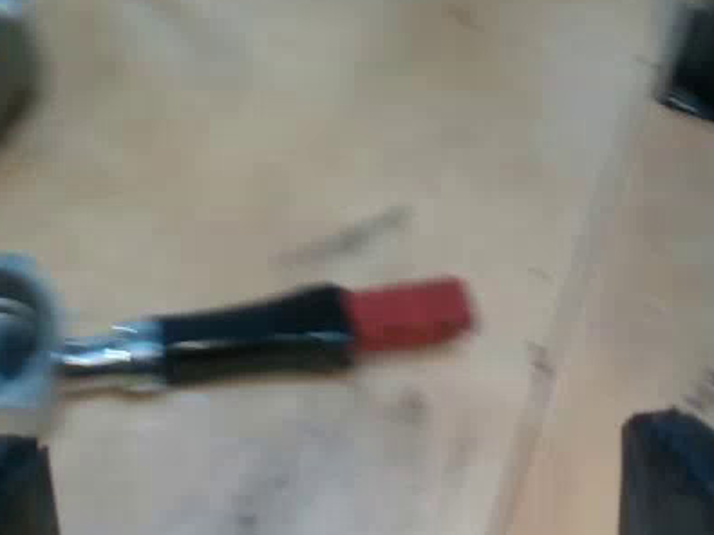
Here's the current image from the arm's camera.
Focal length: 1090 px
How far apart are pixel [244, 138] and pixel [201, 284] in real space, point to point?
~8.4 centimetres.

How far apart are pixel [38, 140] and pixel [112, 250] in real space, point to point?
~6.9 centimetres.

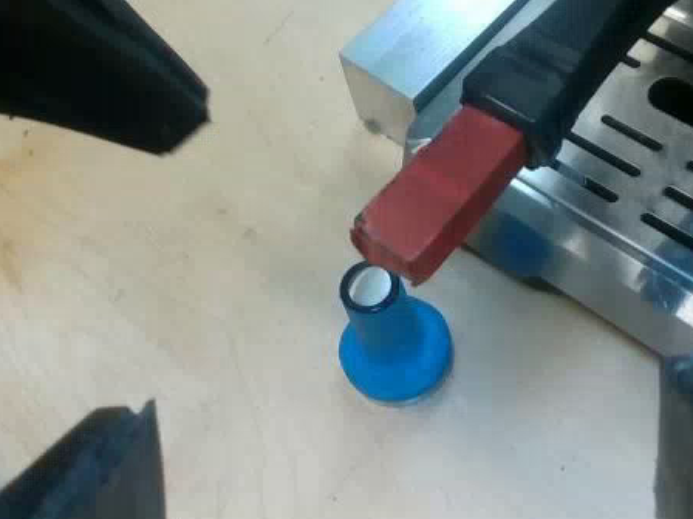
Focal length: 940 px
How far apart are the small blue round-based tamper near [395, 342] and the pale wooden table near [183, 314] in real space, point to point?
~12.6 centimetres.

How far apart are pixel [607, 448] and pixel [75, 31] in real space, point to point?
~26.8 centimetres.

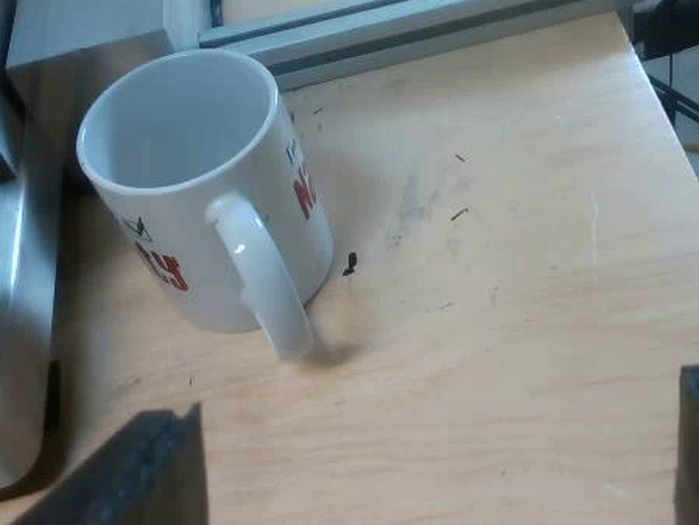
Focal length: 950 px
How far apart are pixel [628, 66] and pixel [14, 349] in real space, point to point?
~32.1 centimetres.

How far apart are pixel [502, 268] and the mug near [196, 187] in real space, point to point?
~14.1 centimetres.

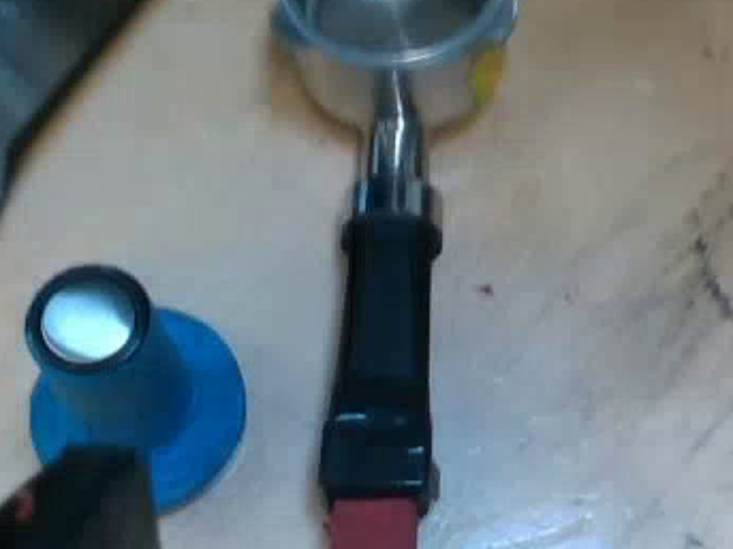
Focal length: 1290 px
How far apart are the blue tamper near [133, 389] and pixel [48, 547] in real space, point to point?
~18.0 centimetres.

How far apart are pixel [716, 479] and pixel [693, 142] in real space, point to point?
~9.6 centimetres.

